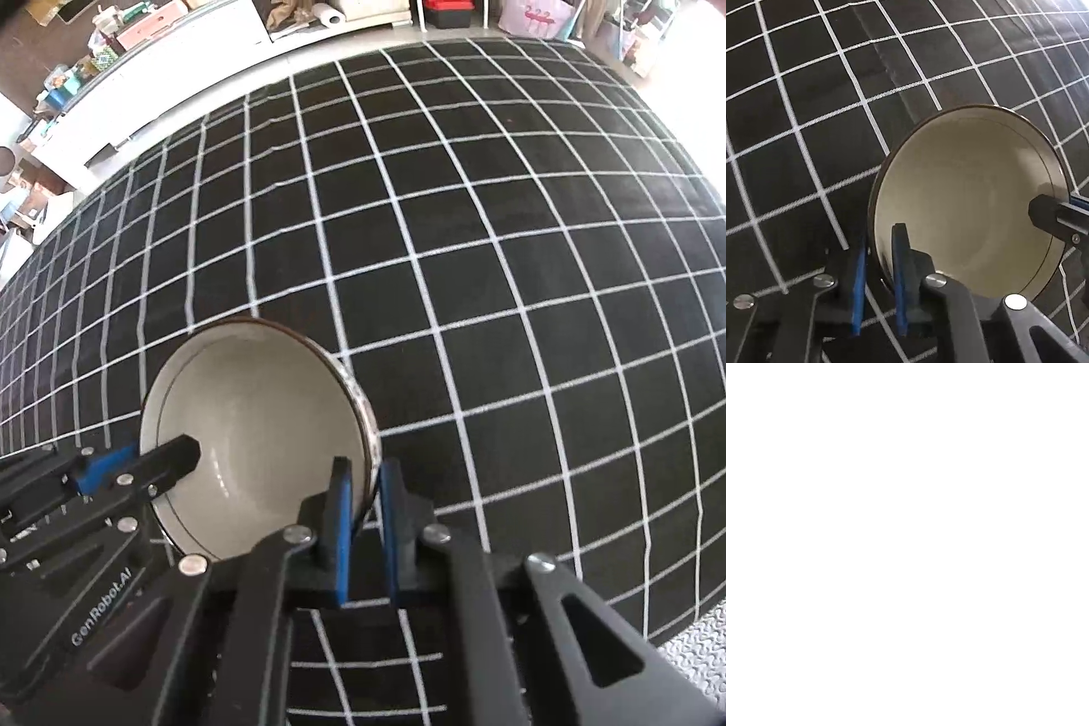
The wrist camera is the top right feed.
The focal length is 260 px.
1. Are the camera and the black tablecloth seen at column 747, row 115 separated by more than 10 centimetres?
yes
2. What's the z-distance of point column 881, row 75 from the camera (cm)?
approx. 18.1 centimetres
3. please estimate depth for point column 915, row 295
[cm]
approx. 7.8 centimetres
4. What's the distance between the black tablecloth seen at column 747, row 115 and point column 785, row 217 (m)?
approx. 0.078 metres
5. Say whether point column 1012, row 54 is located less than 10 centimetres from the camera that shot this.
no
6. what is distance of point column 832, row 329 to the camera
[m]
approx. 0.065 metres
